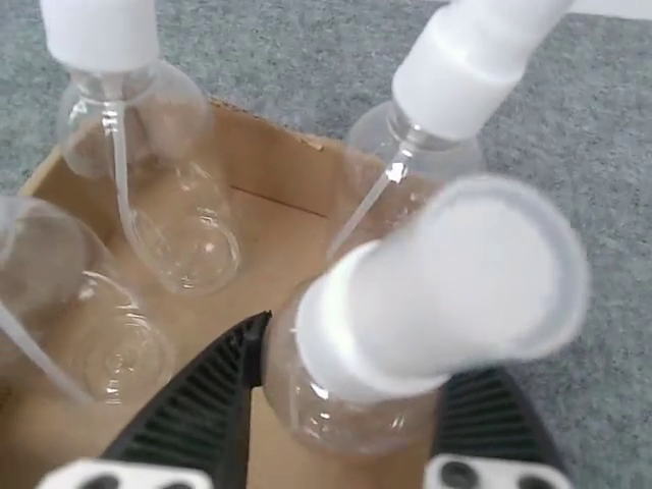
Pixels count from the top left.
Prompt: How far apart are point 272,56 and point 215,439 in real space, point to point, in mm?
Response: roughly 252 millimeters

Prompt: Point 183,446 vs point 375,91: is the first one nearer the camera? Yes or no?
Response: yes

Prompt: Kindly provide the distance between point 271,15 and point 375,91. Report lengths in mm.
Response: roughly 87 millimeters

Prompt: In this image, which is closer: point 272,56 or point 259,209?
Response: point 259,209

Prompt: How far away does point 271,15 sit from the point where this was shot, in mm?
Response: roughly 300 millimeters

Prompt: Work out how far point 617,102 is from the camera's viewpoint. Report lengths in mm.
Response: roughly 287 millimeters

Prompt: What distance is point 215,439 from the camera at, in mm?
Response: roughly 88 millimeters

